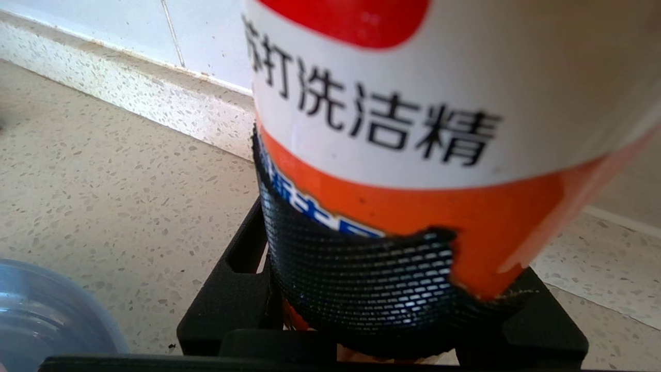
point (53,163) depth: 212 mm
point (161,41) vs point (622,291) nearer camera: point (622,291)
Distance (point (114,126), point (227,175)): 102 mm
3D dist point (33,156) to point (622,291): 347 mm
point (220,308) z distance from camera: 77 mm
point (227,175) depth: 216 mm
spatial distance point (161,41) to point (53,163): 104 mm
